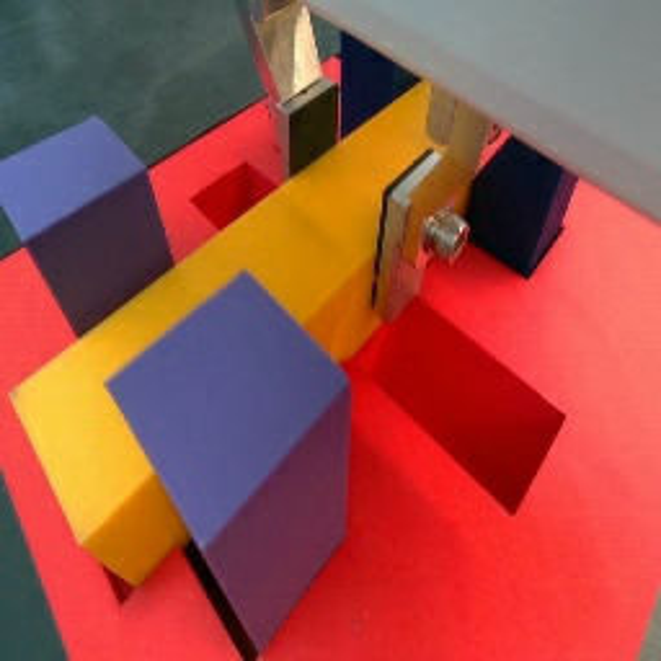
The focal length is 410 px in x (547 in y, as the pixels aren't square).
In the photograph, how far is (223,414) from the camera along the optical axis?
0.063 meters

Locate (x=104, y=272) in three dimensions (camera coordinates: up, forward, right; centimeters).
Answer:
(1.2, 10.7, -5.8)

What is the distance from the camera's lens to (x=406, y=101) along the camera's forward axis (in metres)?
0.161

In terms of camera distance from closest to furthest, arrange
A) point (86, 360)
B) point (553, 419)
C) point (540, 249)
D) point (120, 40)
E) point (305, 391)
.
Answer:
point (305, 391), point (86, 360), point (553, 419), point (540, 249), point (120, 40)

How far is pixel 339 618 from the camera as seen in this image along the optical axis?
0.099m

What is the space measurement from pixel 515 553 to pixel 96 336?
0.117m

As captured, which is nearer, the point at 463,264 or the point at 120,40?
the point at 463,264

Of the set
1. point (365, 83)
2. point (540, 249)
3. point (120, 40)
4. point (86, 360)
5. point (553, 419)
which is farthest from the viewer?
point (120, 40)

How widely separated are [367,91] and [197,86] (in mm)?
192

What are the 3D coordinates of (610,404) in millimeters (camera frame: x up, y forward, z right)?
(-17, 126, 91)

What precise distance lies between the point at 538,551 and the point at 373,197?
0.297ft

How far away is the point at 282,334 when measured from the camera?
0.071 metres

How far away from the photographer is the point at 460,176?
0.107 meters

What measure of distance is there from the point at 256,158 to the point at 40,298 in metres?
0.107

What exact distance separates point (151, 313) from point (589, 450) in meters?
0.129

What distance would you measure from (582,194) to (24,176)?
20.9cm

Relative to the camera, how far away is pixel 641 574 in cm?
10.2

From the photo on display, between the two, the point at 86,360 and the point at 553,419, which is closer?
the point at 86,360

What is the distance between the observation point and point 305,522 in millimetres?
79

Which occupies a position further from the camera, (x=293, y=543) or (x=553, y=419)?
(x=553, y=419)

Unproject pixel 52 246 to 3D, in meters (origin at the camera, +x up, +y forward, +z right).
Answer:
(0.015, 0.095, -0.064)

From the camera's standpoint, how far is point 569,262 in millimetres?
159

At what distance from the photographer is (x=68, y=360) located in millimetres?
99
